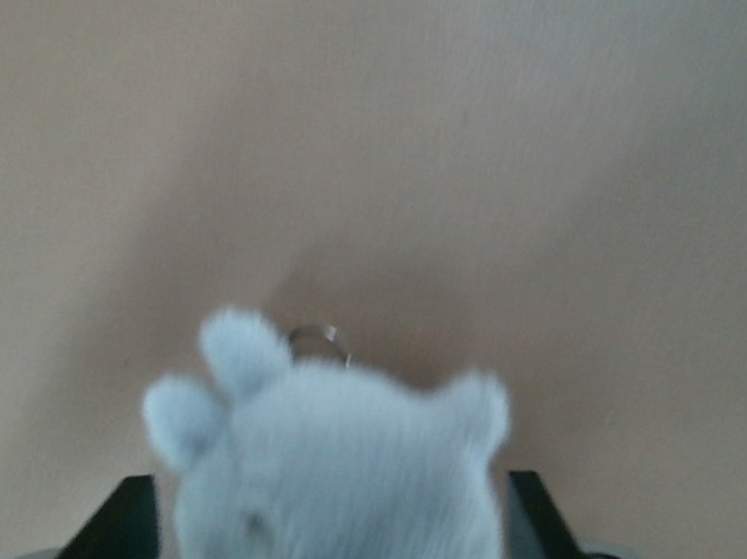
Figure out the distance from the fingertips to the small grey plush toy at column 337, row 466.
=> 2.1 centimeters
